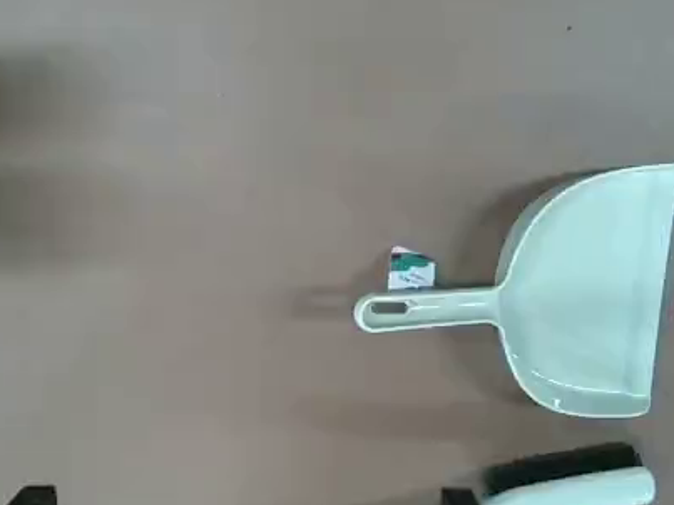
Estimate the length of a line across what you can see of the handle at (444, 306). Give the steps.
Physical span ≈ 11.8 cm
Edge pixels: (354, 314), (495, 303)
Span in the image = √((495 − 354)² + (314 − 303)²) = 141 px
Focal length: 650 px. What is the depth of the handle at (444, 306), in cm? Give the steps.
Distance = focal length × physical span ÷ span in the image = 650 × 11.8 ÷ 141 = 54.4 cm
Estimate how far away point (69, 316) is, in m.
0.626
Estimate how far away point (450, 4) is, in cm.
54.5
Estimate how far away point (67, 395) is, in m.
0.646
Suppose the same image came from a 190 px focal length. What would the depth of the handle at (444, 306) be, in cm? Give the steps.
Distance = focal length × physical span ÷ span in the image = 190 × 11.8 ÷ 141 = 15.9 cm
